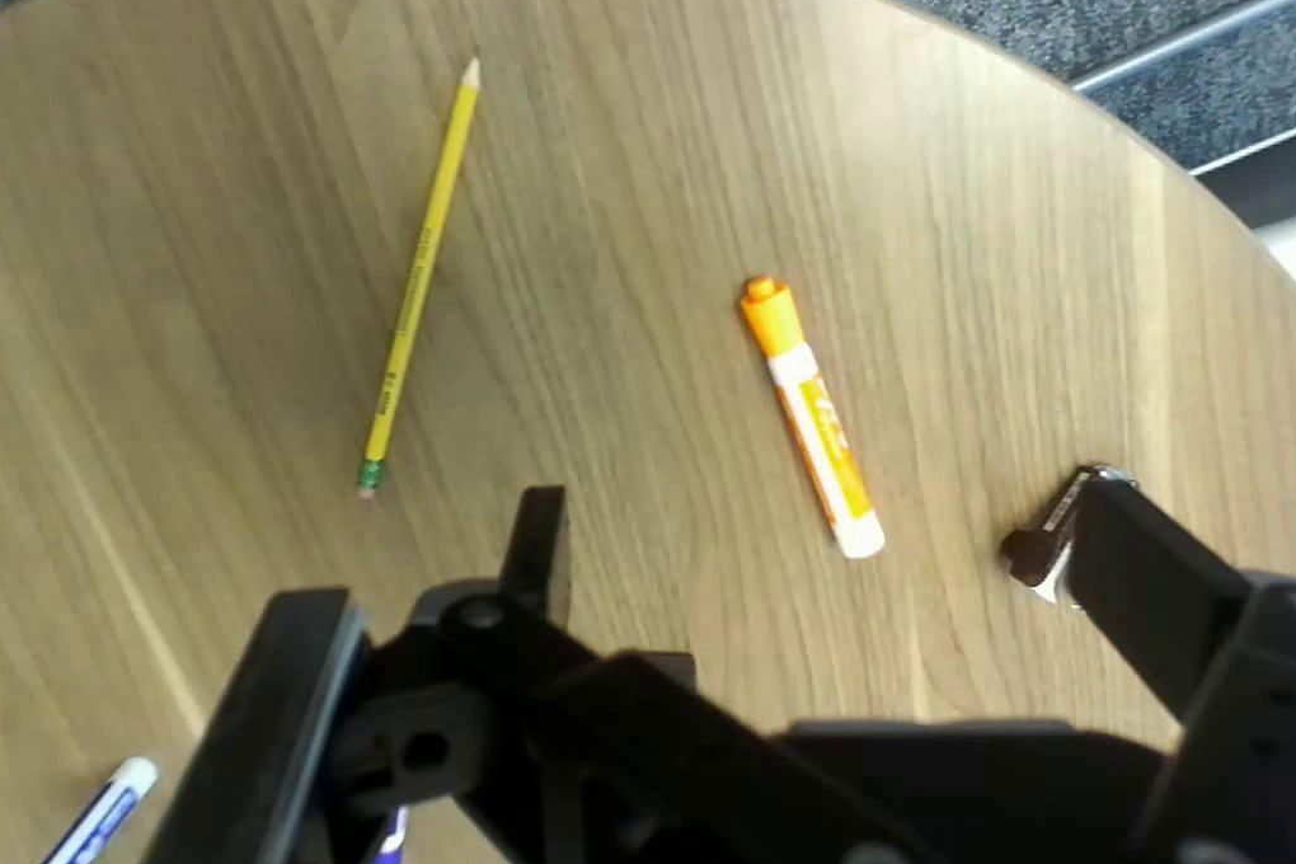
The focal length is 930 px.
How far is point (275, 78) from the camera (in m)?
0.35
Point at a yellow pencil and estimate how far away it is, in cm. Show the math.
Location: (418, 280)
Endpoints: (363, 496), (476, 57)
Apparent size = √((476 − 363)² + (496 − 57)²) = 453 px
Real size ≈ 18.8 cm
Depth = focal length × real size ÷ apparent size = 930 × 18.8 ÷ 453 = 38.6 cm
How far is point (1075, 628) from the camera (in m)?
0.40
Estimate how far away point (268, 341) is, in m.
0.39
